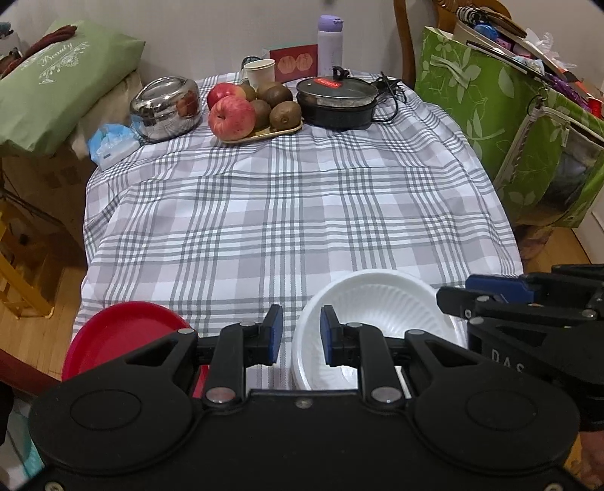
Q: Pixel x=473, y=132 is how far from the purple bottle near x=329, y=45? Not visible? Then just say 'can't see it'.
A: 0.444 m
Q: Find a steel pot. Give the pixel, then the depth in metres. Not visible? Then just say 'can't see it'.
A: x=165, y=105, 0.452 m
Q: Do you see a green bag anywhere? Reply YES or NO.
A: YES
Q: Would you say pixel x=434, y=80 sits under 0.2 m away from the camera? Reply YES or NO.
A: NO
